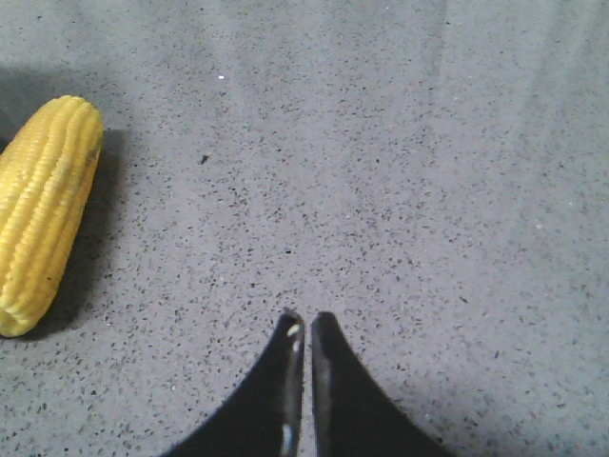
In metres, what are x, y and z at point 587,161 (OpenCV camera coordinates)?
(0.164, -0.034, 0.277)

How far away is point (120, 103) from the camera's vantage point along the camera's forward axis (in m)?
0.354

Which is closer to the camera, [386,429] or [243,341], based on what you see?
[386,429]

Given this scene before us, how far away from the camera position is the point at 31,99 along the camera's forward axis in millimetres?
366

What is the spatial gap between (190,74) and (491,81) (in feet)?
0.754

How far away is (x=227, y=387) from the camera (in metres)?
0.200

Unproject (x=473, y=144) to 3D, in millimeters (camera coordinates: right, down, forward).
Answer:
(104, -47, 294)

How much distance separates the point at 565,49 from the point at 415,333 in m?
0.280

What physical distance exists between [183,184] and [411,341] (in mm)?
165

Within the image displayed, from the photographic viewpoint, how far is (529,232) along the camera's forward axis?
245 mm

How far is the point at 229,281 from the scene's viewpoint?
0.237 meters

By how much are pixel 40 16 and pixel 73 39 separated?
7.5 centimetres

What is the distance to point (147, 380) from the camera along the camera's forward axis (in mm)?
205

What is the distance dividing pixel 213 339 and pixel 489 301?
130 millimetres

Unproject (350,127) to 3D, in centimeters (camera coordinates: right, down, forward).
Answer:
(2.9, -6.2, 31.5)

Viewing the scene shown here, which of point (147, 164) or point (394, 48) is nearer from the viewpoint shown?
point (147, 164)

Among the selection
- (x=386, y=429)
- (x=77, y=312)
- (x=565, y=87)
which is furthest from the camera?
(x=565, y=87)

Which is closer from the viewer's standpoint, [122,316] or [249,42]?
[122,316]

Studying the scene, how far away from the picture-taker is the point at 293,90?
0.349 meters

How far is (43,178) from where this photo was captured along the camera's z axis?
238 millimetres

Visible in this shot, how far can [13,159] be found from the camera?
24.2 centimetres

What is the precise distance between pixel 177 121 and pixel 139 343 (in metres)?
0.172

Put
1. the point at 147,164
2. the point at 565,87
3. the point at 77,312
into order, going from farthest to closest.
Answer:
1. the point at 565,87
2. the point at 147,164
3. the point at 77,312
